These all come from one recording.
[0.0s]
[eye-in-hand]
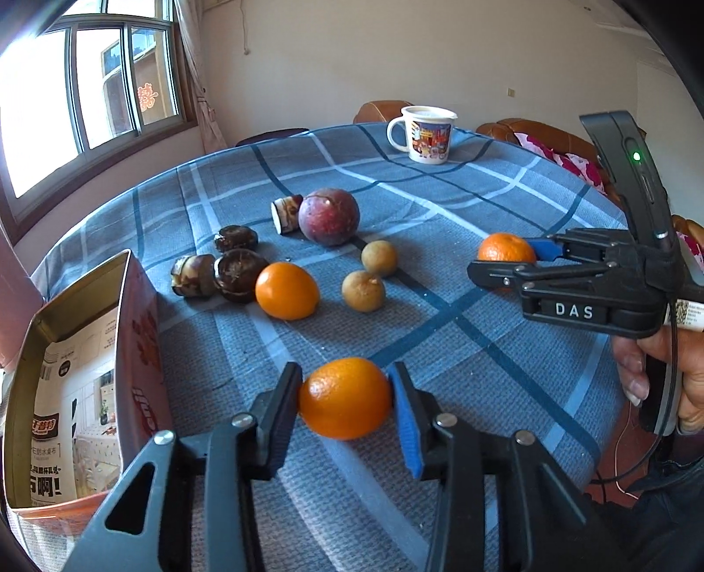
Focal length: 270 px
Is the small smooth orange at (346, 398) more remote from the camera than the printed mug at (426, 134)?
Nope.
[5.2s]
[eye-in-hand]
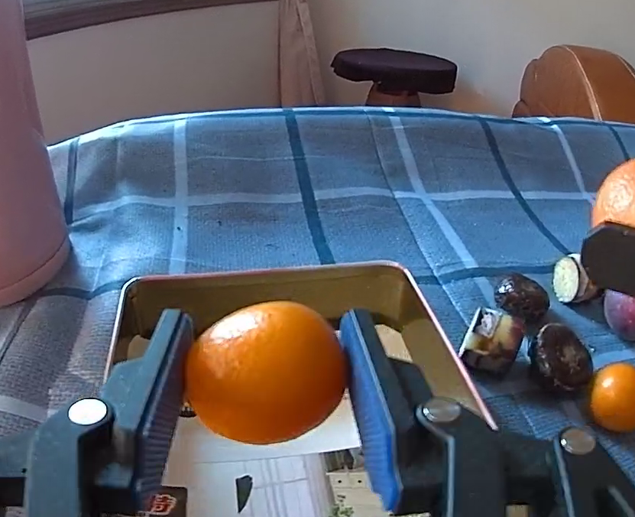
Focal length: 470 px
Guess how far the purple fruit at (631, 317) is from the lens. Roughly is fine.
10 inches.
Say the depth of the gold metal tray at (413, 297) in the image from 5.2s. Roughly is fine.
9 inches.
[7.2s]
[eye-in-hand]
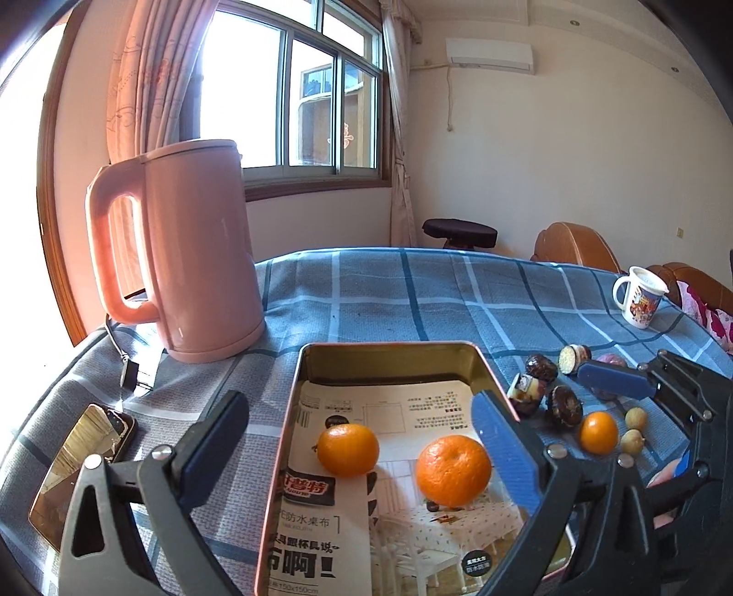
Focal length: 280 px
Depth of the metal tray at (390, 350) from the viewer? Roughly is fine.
9 inches.
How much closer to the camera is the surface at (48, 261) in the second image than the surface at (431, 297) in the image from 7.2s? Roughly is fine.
3 inches.
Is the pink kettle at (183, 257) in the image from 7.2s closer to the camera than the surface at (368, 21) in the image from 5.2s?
Yep.
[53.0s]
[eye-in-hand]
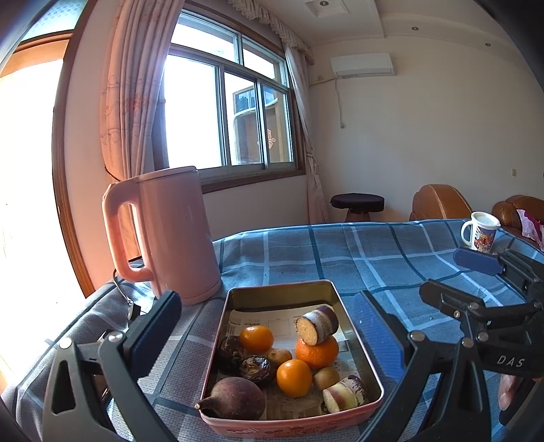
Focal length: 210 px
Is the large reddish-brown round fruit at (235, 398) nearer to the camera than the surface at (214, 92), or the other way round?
The large reddish-brown round fruit at (235, 398).
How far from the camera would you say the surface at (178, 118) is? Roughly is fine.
42 inches.
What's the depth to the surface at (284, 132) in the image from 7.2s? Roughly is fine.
46 inches.
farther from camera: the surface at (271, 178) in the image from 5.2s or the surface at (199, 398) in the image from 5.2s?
The surface at (271, 178) in the image from 5.2s.
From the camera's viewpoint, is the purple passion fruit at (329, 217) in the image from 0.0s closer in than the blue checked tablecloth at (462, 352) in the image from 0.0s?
Nope.
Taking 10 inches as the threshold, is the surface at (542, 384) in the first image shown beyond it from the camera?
Nope.
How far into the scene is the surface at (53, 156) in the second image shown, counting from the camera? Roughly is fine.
15 inches.
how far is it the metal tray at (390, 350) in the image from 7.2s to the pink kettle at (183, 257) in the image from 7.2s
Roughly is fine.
8 inches.
